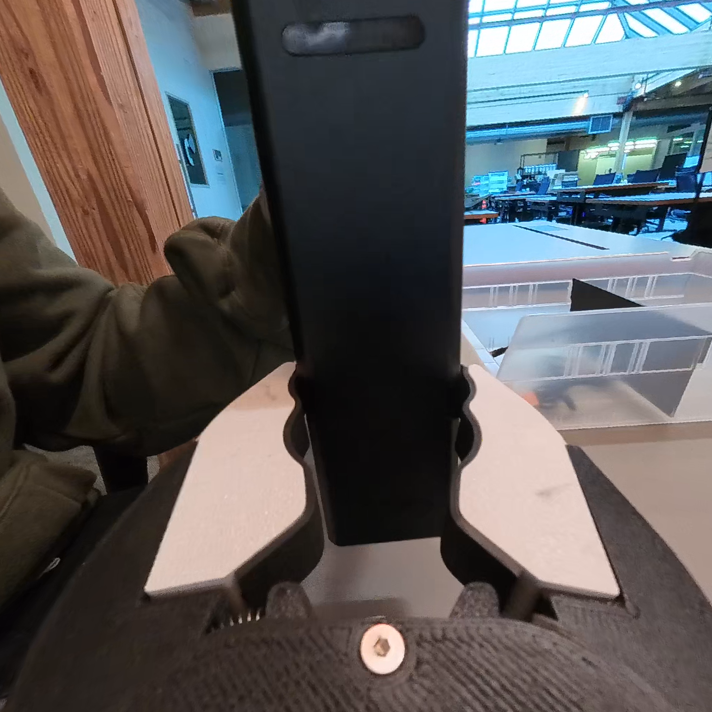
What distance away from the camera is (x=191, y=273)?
26.8 cm

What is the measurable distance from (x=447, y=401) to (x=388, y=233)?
52 millimetres

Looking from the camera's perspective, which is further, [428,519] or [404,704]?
[428,519]

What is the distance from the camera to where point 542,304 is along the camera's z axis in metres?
0.437

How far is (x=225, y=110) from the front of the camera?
5.164 metres

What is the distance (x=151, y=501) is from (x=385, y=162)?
8.9 cm

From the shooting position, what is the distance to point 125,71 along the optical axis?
72.0 centimetres

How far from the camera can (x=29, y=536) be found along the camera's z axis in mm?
223

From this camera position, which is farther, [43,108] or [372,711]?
[43,108]

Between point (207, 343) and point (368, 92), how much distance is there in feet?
0.783

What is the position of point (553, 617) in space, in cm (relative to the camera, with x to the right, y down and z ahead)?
(3.1, 4.1, 5.3)

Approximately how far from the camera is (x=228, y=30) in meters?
4.711

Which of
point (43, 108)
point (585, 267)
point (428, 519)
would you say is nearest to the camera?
point (428, 519)

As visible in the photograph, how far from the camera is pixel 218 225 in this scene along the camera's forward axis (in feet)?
0.873

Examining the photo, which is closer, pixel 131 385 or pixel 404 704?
pixel 404 704

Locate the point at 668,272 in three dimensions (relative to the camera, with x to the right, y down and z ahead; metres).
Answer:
(0.369, -0.096, 0.419)

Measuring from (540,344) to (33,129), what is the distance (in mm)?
883

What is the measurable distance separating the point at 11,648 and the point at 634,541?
11.56 inches

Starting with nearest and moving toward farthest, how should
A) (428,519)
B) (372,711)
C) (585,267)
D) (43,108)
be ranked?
(372,711) → (428,519) → (585,267) → (43,108)

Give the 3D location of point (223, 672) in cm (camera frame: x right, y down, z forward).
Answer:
(-1.7, 4.1, 4.5)

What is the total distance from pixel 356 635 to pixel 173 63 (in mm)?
5446

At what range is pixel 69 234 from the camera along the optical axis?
30.27 inches

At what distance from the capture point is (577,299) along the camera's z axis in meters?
0.413
